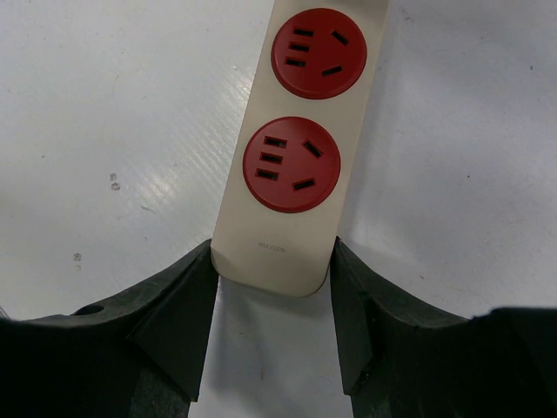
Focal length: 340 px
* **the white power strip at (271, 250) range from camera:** 12.8 cm
